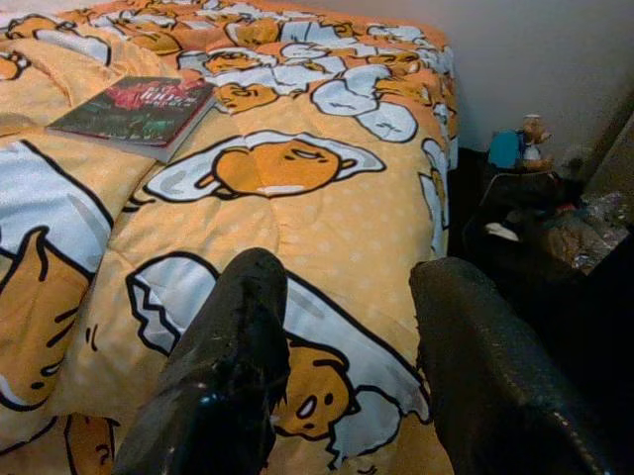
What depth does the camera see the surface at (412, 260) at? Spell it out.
four hundred nine millimetres
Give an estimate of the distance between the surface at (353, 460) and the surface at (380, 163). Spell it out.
three hundred thirty-three millimetres
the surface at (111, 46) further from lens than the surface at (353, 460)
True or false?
true
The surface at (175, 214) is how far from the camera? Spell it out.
four hundred six millimetres
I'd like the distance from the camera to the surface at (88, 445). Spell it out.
five hundred nineteen millimetres
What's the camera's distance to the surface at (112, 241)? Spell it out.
three hundred ninety-three millimetres
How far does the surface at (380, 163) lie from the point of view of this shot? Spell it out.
five hundred five millimetres
